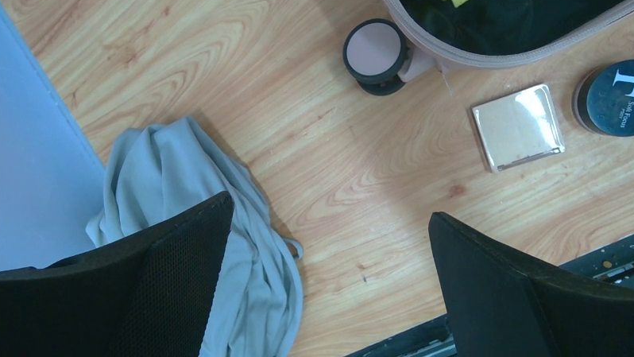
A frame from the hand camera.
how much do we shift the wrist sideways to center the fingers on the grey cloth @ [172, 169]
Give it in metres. It comes to 0.160 m to the left.
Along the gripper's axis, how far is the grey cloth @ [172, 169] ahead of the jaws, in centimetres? 13.3 cm along the approach axis.
